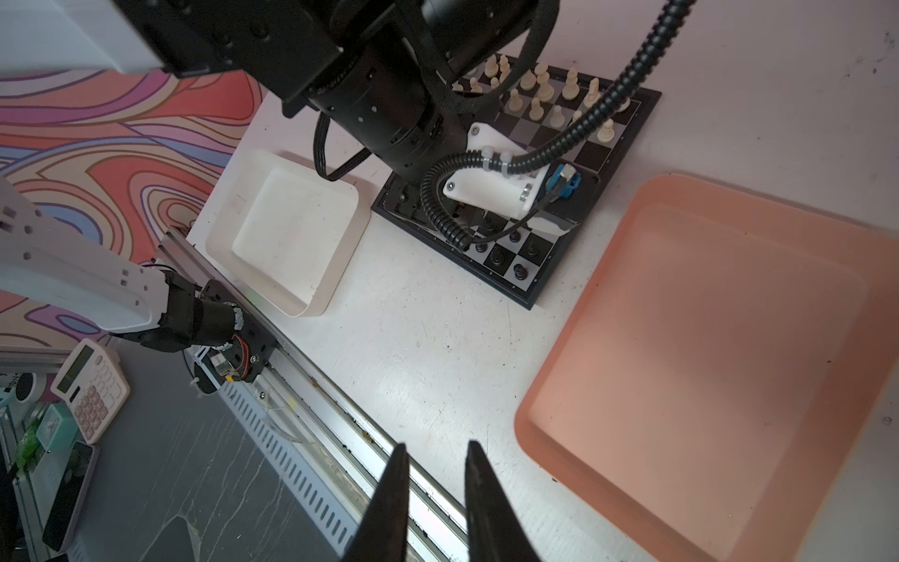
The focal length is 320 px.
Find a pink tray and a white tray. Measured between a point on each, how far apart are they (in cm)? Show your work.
Pink tray: at (703, 391), depth ≈ 26.8 cm
White tray: at (291, 221), depth ≈ 51.4 cm
Offset across the image ≈ 49.6 cm
Depth offset = 51.4 - 26.8 = 24.6 cm
Total distance = sqrt(offset across the image^2 + depth offset^2) = sqrt(49.6^2 + 24.6^2) = 55.4 cm
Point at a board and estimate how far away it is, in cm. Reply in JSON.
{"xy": [597, 157], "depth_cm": 33.1}
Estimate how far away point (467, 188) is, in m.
0.225
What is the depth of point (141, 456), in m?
0.519
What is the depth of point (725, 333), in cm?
27.2
